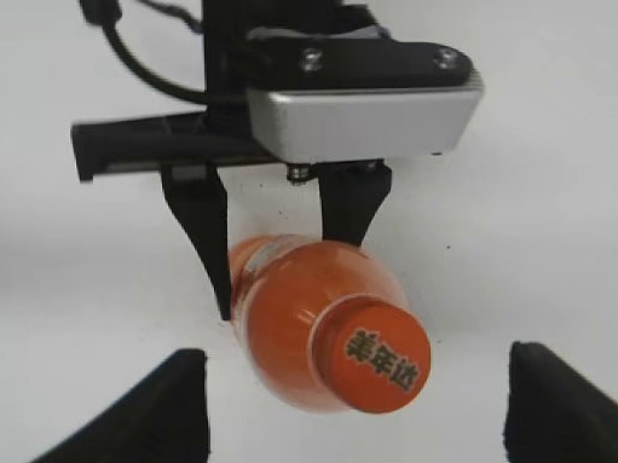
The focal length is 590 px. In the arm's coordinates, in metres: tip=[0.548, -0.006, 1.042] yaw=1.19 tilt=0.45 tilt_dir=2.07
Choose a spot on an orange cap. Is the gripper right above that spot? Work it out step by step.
Orange cap: at (381, 356)
Spot straight below the gripper: (318, 354)
Error right in the picture ≈ 0.015 m
Error up in the picture ≈ 0.000 m
Picture right, in the arm's axes = (cos(yaw), sin(yaw)) = (cos(1.19), sin(1.19)) = (0.372, 0.928)
Picture up, in the arm's axes = (-sin(yaw), cos(yaw)) = (-0.928, 0.372)
Move = error right × picture right + error up × picture up = 0.015 × (0.372, 0.928) + 0.000 × (-0.928, 0.372) = (0.006, 0.014) m
Goal = tip + move = (0.548, -0.006) + (0.006, 0.014) = (0.554, 0.008) m
Distance to move = √(0.006² + 0.014²) = 0.015 m
Lined up (within 0.02 m)? 0.015 < 0.02, so yes
